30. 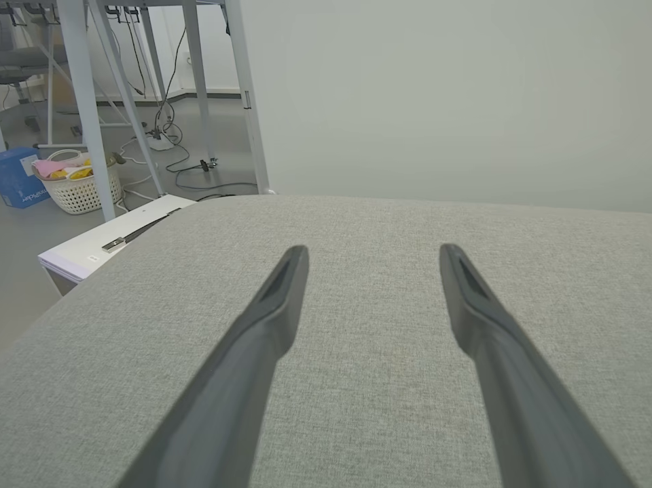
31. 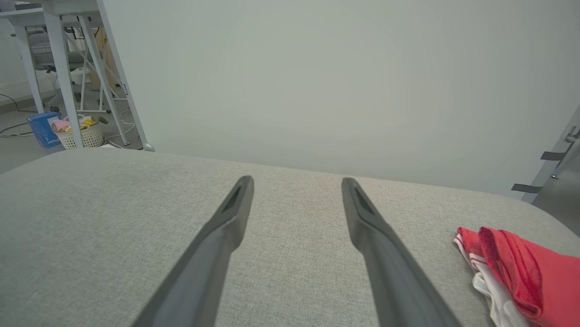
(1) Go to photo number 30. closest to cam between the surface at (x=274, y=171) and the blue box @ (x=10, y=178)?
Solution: surface at (x=274, y=171)
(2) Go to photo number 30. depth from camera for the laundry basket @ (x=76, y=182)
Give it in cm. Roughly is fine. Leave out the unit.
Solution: 124
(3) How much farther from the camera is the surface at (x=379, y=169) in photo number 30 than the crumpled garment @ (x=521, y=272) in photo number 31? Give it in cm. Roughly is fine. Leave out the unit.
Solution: 48
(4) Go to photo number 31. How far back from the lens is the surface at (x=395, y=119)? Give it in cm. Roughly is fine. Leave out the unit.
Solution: 54
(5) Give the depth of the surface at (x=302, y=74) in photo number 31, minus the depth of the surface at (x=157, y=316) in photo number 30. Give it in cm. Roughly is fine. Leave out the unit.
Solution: 26
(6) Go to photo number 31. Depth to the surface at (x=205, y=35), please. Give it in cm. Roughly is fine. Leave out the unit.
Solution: 57
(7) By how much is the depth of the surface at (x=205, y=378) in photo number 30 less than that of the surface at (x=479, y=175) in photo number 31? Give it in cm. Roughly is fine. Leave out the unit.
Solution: 48
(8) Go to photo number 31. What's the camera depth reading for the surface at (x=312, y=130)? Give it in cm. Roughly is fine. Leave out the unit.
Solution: 61
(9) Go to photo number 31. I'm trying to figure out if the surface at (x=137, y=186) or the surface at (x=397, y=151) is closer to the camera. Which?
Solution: surface at (x=137, y=186)
